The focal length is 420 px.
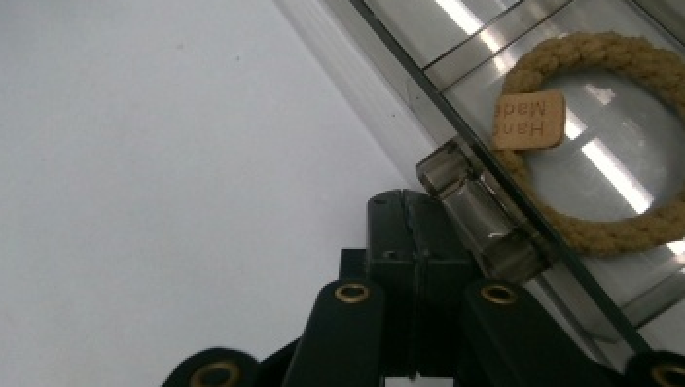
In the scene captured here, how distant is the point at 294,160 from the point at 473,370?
78 millimetres

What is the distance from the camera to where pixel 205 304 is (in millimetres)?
119

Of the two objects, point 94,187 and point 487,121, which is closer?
point 487,121

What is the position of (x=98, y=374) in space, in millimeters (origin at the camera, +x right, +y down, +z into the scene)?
(-68, 51, 121)

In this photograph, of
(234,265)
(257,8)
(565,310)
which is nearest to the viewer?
(565,310)

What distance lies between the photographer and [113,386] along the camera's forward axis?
11.9cm

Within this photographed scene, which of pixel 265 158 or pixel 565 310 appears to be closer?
pixel 565 310

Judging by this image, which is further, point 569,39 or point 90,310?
point 90,310

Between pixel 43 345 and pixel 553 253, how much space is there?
5.56 inches

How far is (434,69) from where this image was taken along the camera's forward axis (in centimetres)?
12.1

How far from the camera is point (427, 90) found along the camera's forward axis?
116mm

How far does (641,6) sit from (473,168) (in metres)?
0.072

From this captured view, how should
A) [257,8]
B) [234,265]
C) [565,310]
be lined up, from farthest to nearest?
[257,8] > [234,265] > [565,310]

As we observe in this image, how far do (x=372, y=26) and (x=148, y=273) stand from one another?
3.93 inches

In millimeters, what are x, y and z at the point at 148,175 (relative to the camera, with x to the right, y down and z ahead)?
(-60, -5, 134)

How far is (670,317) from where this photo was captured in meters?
0.092

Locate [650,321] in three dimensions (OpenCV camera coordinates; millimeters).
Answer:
(70, 29, 93)

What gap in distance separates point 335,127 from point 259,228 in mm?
36

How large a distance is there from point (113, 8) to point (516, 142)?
0.149 meters

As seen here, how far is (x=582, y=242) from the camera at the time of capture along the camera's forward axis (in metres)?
0.095

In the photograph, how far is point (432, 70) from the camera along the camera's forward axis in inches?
4.77

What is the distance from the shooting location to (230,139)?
5.16 inches

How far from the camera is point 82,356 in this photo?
0.404ft
